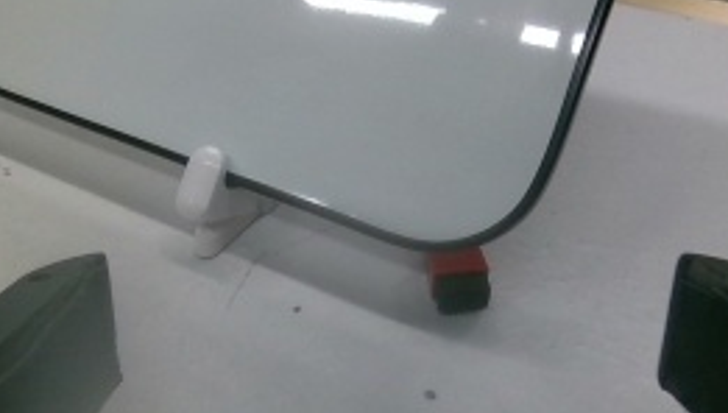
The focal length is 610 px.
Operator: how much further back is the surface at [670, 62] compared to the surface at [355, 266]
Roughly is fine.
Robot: 0.11 m
